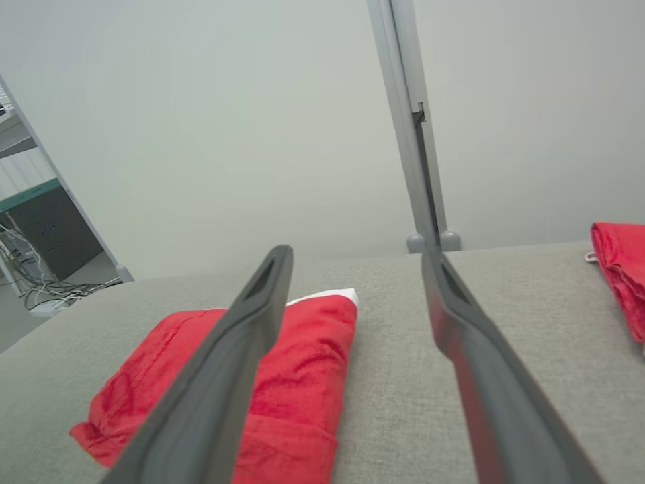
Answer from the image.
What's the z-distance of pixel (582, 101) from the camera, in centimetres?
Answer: 46.4 cm.
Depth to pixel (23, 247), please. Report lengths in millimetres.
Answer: 1872 mm.
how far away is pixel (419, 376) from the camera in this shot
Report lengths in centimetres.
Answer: 23.4 cm.
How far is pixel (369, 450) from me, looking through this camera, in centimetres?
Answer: 20.1 cm.
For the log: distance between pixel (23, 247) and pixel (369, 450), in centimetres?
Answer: 232.3 cm.
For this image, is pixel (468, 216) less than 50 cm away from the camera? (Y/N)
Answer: N.
